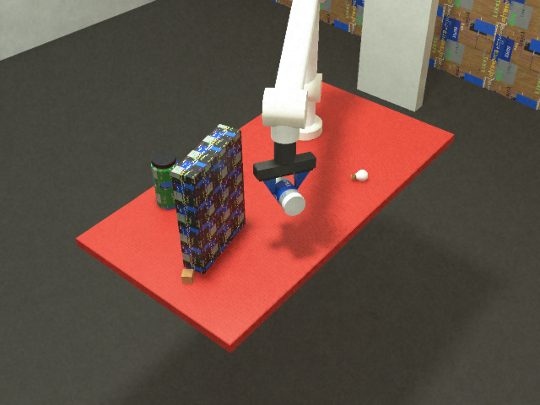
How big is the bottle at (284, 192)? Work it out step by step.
Physical size ≈ 9.2 cm
Opposite edges: (276, 181), (300, 212)
Size in pixels = √((300 − 276)² + (212 − 181)²) = 39 px
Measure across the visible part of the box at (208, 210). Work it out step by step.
Physical size ≈ 31.0 cm
Opposite edges: (205, 137), (211, 265)
Size in pixels = √((211 − 205)² + (265 − 137)²) = 128 px
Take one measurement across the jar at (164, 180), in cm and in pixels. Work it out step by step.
Physical size ≈ 15.6 cm
Opposite edges: (164, 150), (164, 208)
Size in pixels = 208 − 150 = 58 px
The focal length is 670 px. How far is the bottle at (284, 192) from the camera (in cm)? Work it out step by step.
Distance from the camera = focal length × physical size ÷ size in pixels = 670 × 9.2 ÷ 39 = 158.1 cm
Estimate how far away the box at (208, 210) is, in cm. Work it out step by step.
Distance from the camera = focal length × physical size ÷ size in pixels = 670 × 31.0 ÷ 128 = 162.3 cm
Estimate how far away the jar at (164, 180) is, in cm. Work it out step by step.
Distance from the camera = focal length × physical size ÷ size in pixels = 670 × 15.6 ÷ 58 = 180.2 cm
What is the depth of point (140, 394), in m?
2.33
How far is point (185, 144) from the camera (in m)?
3.45
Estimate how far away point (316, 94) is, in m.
1.89
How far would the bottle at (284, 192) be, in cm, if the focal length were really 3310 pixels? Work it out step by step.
Distance from the camera = focal length × physical size ÷ size in pixels = 3310 × 9.2 ÷ 39 = 780.8 cm
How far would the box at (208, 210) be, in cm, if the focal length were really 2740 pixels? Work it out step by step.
Distance from the camera = focal length × physical size ÷ size in pixels = 2740 × 31.0 ÷ 128 = 663.6 cm
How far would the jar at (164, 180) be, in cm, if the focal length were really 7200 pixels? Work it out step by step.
Distance from the camera = focal length × physical size ÷ size in pixels = 7200 × 15.6 ÷ 58 = 1936.6 cm
